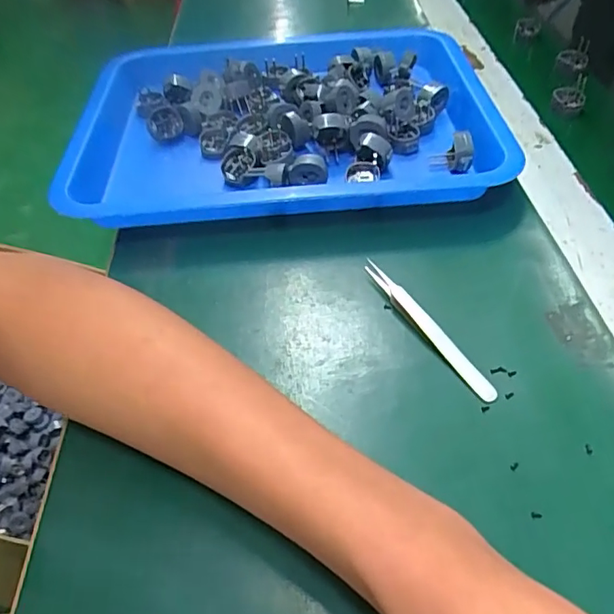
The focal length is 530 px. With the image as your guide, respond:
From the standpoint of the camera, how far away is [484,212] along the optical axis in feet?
1.23

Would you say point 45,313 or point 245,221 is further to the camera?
point 245,221

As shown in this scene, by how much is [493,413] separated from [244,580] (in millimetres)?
142

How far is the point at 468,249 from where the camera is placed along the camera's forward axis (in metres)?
0.35

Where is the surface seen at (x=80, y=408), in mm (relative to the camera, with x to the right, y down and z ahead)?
(-104, 47, 243)

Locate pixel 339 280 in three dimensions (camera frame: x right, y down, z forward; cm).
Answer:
(2.1, -1.7, 33.8)

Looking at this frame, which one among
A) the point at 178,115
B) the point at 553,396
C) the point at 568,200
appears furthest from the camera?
the point at 178,115

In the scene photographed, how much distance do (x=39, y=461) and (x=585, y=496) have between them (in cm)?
79.9

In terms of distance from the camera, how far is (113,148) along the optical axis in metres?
0.52

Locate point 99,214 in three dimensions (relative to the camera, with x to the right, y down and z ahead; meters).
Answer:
(-0.138, -0.061, 0.353)

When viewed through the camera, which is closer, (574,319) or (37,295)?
(37,295)

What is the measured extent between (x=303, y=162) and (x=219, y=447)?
0.24 meters

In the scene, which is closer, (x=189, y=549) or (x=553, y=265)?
(x=189, y=549)

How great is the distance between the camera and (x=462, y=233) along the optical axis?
1.184ft

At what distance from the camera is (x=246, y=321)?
319mm

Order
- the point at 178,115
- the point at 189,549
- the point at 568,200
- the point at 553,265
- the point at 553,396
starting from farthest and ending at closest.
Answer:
the point at 178,115, the point at 568,200, the point at 553,265, the point at 553,396, the point at 189,549

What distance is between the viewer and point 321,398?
279mm

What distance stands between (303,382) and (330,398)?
18 mm

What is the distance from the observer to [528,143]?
0.43 meters

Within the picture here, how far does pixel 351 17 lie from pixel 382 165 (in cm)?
41.6

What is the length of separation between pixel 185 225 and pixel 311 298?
0.387 ft

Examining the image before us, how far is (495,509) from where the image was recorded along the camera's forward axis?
238 mm

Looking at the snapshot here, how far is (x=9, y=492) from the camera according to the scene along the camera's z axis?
795 mm
